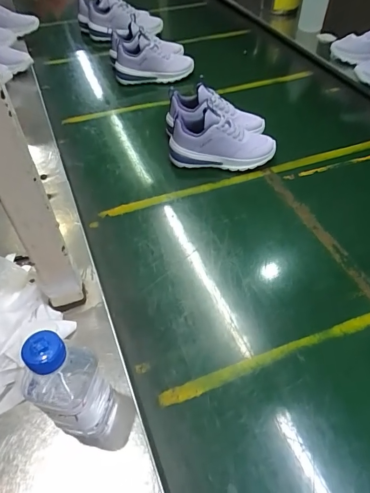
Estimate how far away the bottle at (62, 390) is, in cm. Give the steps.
Edge pixels: (22, 344), (113, 422)
Real size: about 11.4 cm
Apparent size = sqrt((113 - 22)^2 + (422 - 344)^2) = 120 px
Focal length: about 360 px
Distance from the camera = focal length * real size / apparent size = 360 * 11.4 / 120 = 34.2 cm
